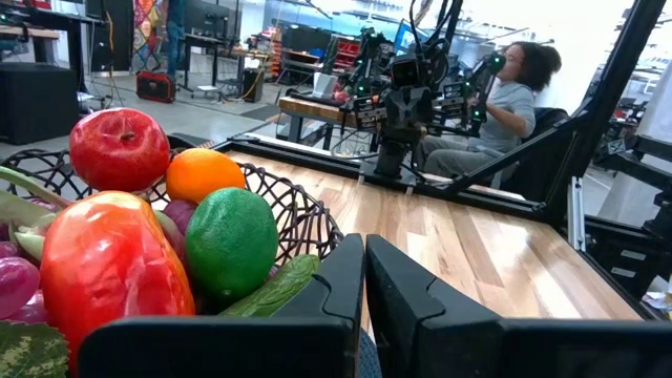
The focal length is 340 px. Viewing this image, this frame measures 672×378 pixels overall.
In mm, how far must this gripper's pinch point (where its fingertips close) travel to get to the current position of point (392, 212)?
538

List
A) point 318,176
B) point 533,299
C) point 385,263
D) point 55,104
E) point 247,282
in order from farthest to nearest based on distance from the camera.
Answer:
point 55,104 → point 318,176 → point 533,299 → point 247,282 → point 385,263

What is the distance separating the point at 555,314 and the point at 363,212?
320 millimetres

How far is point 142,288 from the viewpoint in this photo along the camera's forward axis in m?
0.18

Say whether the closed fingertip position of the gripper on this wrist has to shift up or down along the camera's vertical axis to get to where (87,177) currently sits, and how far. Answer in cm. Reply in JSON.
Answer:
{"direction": "up", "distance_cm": 3.1}

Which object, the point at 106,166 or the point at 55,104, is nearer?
the point at 106,166

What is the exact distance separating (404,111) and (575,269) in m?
0.40

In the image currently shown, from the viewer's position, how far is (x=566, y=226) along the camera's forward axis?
0.72 meters

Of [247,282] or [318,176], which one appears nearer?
[247,282]

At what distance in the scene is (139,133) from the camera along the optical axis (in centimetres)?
31.1

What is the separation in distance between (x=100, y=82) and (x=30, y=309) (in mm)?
5535

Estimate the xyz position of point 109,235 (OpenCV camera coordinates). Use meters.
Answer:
(-0.125, 0.024, 0.184)

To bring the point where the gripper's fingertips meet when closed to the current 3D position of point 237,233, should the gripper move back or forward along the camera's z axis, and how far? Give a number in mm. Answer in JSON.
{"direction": "forward", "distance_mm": 130}

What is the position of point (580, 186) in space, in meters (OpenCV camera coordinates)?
(0.501, -0.011, 0.698)

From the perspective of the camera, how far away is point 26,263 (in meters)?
0.18

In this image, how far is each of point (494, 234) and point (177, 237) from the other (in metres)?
0.56

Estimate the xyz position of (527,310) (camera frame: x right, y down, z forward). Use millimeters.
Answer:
(239, 150, 426)

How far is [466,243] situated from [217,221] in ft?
1.50

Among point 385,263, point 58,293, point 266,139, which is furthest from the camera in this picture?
point 266,139

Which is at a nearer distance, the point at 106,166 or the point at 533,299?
the point at 106,166

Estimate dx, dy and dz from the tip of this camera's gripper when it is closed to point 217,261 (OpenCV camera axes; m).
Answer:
(-0.092, 0.029, 0.122)

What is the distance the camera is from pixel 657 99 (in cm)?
277.9

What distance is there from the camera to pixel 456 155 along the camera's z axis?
2.07 m

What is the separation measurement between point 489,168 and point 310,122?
5.180 ft

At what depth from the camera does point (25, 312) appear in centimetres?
17.3

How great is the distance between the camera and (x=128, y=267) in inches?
6.99

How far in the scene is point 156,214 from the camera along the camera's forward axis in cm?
26.7
